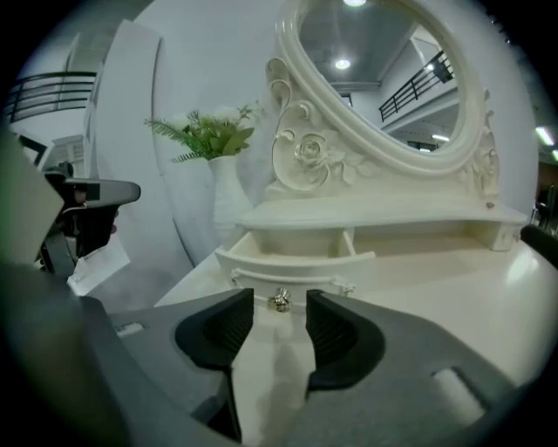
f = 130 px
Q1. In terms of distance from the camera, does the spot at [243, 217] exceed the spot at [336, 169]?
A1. No.

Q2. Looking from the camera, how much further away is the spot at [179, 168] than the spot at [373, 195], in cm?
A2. 16.7 centimetres.

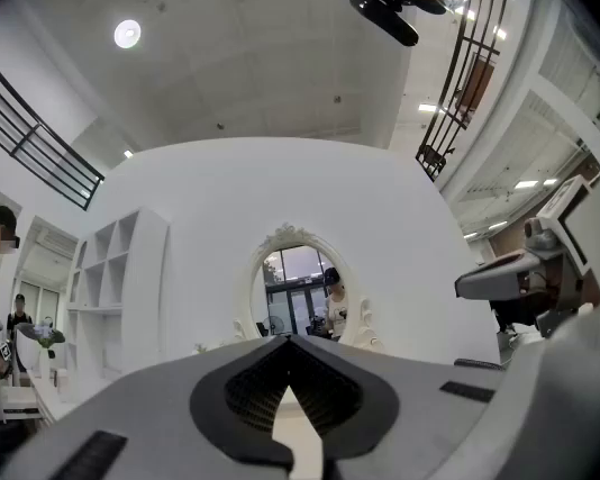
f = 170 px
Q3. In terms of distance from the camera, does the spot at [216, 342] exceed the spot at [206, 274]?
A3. No.

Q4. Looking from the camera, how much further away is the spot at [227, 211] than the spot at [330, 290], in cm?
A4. 24.8 centimetres.

